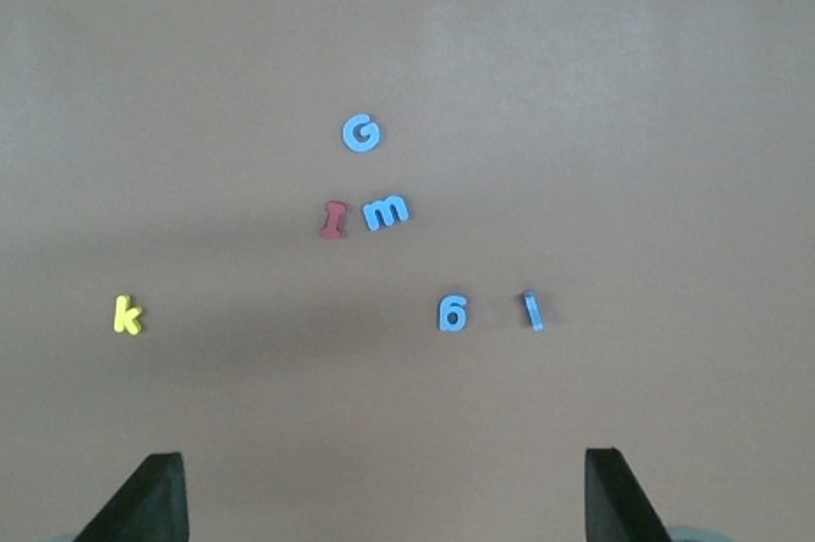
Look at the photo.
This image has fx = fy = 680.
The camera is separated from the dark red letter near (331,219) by 601 mm.
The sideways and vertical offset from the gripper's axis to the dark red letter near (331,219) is 73 mm left and 4 mm up.
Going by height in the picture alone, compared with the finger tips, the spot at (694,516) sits lower.
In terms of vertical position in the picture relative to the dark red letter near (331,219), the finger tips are further down.
